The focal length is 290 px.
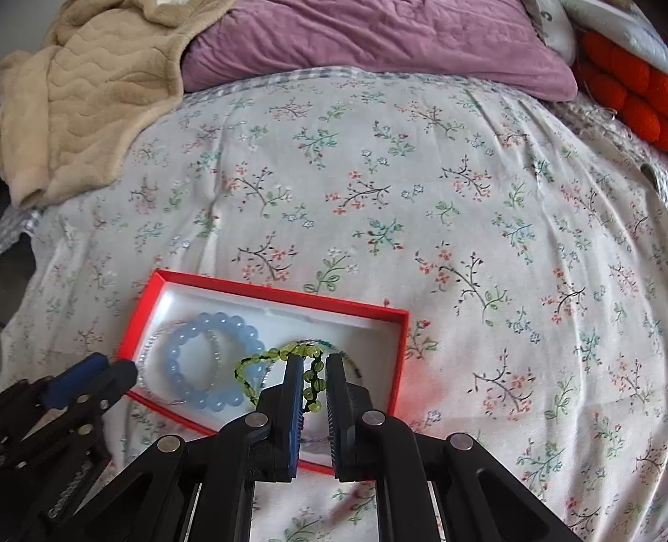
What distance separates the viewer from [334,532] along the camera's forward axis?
0.416 feet

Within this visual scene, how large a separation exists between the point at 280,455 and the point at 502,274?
223mm

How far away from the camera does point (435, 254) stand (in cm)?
22.9

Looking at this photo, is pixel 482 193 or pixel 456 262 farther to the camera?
pixel 482 193

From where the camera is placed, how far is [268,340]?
0.172 m

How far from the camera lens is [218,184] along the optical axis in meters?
0.291

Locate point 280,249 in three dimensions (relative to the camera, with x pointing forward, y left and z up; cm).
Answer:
(24.8, 4.6, 1.9)

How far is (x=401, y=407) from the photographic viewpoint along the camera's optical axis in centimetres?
17.6

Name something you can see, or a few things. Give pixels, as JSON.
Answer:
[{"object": "green bracelet", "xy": [273, 357]}]

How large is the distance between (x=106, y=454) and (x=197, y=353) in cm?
9.5

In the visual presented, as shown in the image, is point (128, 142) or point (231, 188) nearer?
point (231, 188)

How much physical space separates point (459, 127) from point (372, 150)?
114 millimetres

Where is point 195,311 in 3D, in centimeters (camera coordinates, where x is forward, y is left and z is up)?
(18.5, 9.8, -2.8)

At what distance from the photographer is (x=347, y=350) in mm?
163

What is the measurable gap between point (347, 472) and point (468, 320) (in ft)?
0.552

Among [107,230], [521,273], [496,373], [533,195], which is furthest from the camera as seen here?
[107,230]

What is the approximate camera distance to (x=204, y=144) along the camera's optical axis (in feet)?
1.016

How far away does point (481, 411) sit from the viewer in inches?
6.41
